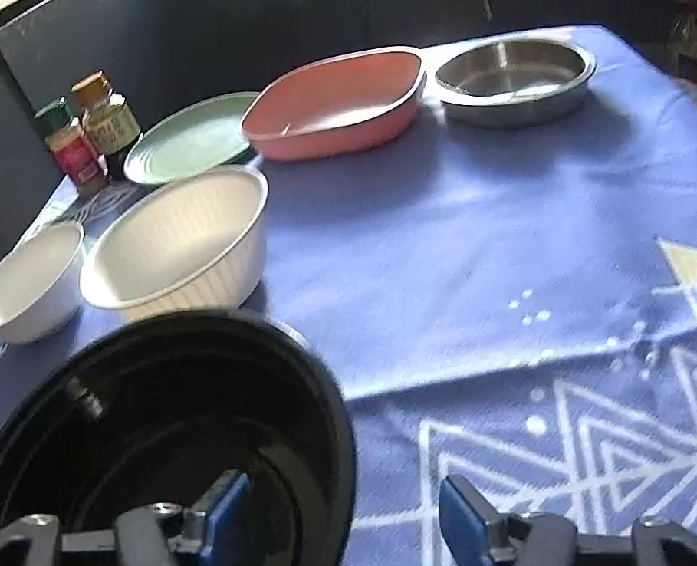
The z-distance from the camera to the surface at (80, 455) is 219 millimeters.
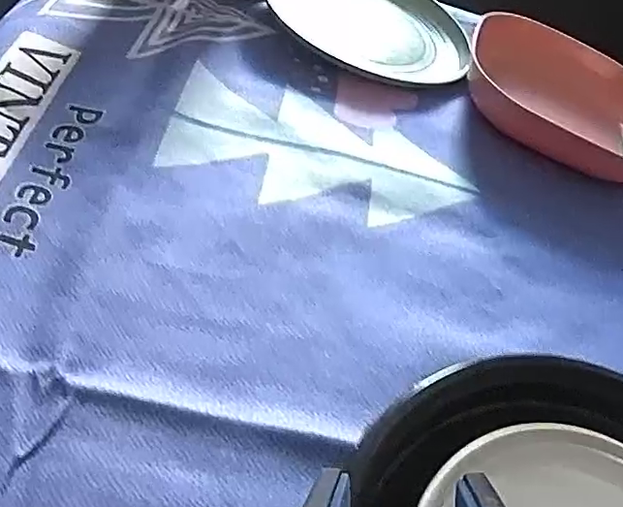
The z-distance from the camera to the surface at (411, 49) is 460 millimeters.
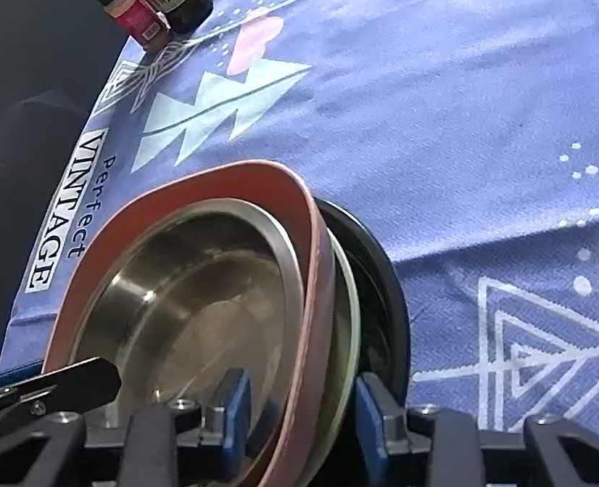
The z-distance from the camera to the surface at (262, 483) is 117 millimeters.
